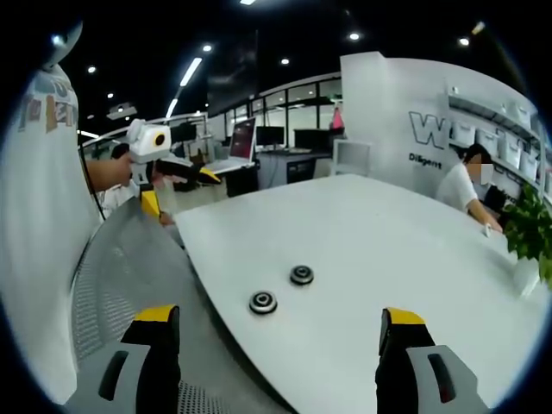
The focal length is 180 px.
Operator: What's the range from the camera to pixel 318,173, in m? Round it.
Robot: 2.3 meters.
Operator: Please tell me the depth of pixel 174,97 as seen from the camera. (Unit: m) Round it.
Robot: 2.9 meters.
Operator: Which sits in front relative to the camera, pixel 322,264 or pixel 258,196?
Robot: Pixel 322,264.
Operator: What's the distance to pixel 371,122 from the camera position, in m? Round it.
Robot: 2.1 meters.
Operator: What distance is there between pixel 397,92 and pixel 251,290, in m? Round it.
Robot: 2.9 meters.
